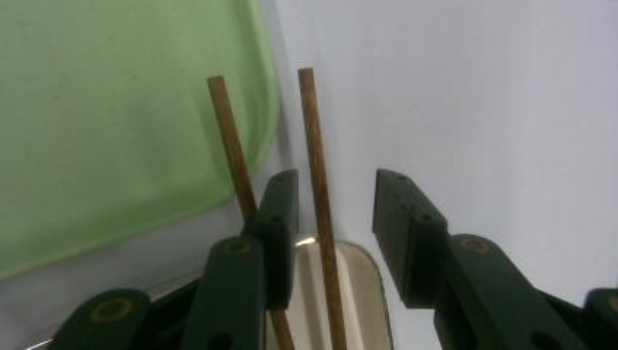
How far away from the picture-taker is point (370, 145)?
0.137 m

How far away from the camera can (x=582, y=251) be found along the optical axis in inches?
8.84

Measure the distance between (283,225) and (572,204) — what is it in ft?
0.720

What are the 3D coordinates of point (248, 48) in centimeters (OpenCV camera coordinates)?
(-2.0, -4.2, 10.5)

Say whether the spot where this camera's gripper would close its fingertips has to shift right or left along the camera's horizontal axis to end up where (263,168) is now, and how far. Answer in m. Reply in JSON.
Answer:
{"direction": "left", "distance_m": 0.026}

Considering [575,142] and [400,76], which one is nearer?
[400,76]

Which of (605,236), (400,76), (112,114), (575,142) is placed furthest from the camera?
(605,236)

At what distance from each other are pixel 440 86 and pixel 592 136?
0.122 metres

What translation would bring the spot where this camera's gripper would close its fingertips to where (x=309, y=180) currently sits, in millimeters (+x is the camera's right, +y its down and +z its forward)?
(-8, -4, 18)

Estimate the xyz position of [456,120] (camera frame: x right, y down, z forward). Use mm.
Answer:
(70, -26, 150)

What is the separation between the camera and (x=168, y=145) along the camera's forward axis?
0.359 feet

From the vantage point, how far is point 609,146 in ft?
0.649

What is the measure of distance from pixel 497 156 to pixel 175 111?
6.19 inches

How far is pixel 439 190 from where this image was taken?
0.522 feet

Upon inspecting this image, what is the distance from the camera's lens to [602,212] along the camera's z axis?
0.218 meters

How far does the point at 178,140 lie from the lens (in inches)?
4.33

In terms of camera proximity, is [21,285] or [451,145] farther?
[451,145]

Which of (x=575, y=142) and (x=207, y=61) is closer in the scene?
(x=207, y=61)

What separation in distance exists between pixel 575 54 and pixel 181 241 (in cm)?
21.0

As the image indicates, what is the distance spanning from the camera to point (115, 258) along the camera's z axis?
11.2 centimetres

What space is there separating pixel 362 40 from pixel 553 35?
106 mm

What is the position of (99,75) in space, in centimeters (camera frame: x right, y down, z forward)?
(-6.4, -3.1, 9.7)

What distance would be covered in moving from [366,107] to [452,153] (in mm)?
55

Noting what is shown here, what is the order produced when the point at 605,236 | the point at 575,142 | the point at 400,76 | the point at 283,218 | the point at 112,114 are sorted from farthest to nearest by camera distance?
1. the point at 605,236
2. the point at 575,142
3. the point at 400,76
4. the point at 112,114
5. the point at 283,218

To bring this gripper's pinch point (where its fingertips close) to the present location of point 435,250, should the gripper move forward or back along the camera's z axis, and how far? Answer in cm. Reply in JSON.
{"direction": "back", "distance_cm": 4.2}

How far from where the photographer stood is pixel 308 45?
0.115 metres

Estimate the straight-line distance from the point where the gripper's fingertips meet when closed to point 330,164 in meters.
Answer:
0.024
